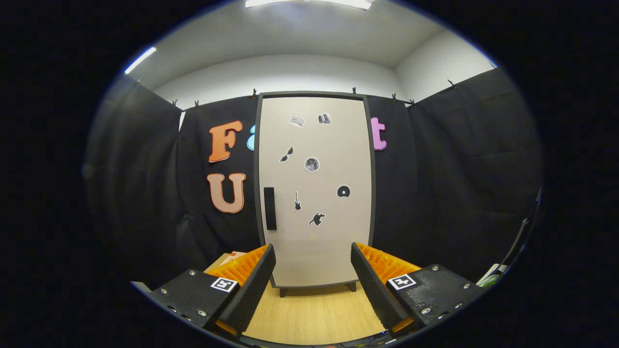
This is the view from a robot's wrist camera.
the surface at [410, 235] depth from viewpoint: 1.043 m
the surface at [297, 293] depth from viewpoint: 0.515 m
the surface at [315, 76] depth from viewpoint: 1.307 m
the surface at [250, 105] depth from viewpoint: 1.051 m
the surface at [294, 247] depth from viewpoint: 0.446 m
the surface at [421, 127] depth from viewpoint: 0.964 m
